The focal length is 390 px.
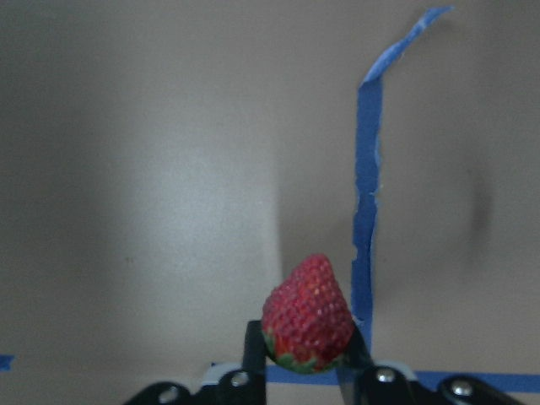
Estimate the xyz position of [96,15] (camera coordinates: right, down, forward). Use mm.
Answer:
(-70, -76, 157)

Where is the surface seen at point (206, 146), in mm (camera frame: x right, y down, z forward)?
(-27, -24, 166)

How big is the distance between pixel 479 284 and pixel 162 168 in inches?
5.79

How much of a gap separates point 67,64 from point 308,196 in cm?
11.5

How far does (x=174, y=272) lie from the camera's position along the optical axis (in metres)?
0.18

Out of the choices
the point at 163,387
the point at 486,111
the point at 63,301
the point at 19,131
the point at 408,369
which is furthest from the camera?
the point at 63,301

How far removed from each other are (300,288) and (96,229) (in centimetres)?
10.4

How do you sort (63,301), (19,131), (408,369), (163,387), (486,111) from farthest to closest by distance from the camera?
(63,301), (19,131), (486,111), (408,369), (163,387)

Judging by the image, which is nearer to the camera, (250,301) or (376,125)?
(376,125)

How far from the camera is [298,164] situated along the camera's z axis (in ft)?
0.54

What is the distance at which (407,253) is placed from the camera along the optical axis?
170 millimetres

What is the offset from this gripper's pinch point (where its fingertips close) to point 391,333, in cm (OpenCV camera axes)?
(4.3, 0.2, 2.0)

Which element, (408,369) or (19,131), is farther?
(19,131)

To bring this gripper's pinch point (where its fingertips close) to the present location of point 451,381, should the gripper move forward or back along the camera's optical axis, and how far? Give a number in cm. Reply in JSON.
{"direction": "back", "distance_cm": 5.3}

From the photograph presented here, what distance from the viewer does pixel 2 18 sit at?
6.33 inches

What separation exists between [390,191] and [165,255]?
0.10m

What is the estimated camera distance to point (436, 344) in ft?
0.59

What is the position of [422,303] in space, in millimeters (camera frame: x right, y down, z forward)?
(68, 45, 175)

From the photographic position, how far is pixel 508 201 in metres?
0.16

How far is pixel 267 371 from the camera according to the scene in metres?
0.19

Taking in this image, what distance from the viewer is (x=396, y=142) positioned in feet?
0.52

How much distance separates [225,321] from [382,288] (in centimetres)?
7.5

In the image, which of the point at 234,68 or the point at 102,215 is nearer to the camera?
the point at 234,68

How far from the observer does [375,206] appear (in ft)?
0.54

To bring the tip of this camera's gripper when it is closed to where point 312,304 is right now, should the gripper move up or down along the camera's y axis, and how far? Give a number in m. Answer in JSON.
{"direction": "up", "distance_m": 0.024}

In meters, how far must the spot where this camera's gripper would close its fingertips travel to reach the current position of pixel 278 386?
0.05

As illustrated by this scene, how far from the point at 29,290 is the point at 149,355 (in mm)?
67
